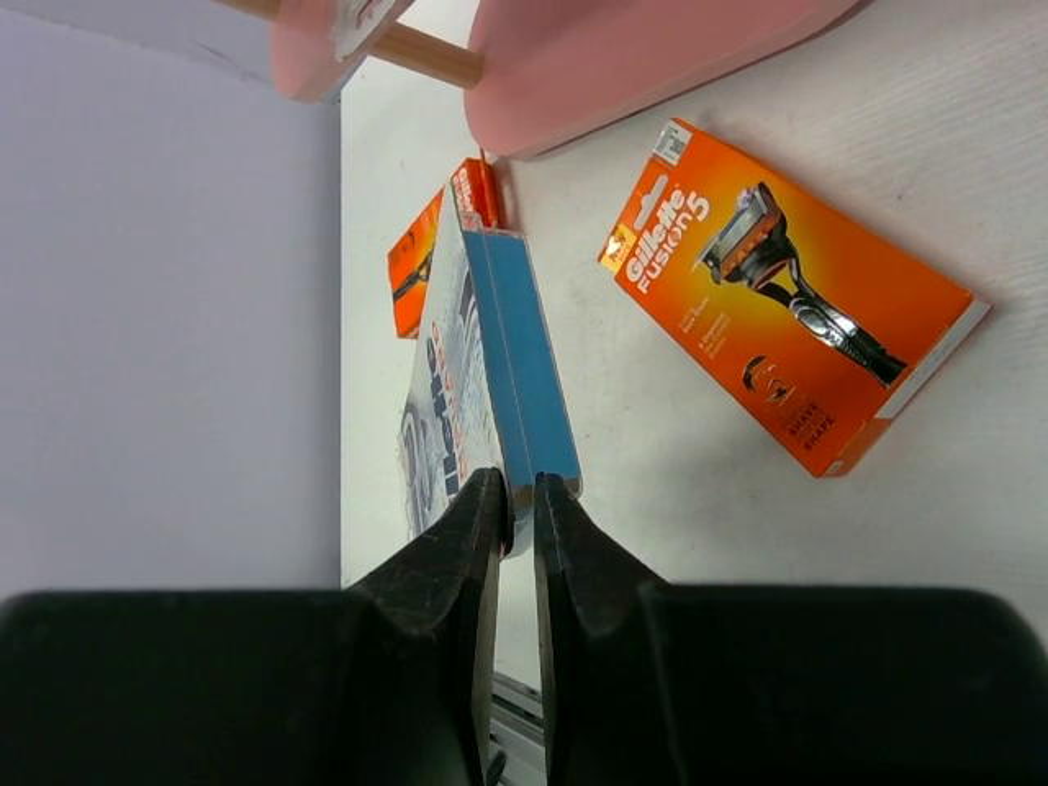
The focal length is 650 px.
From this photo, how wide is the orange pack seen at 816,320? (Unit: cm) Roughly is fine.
Approximately 10 cm.
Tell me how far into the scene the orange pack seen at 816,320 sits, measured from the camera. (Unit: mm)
Approximately 292 mm.
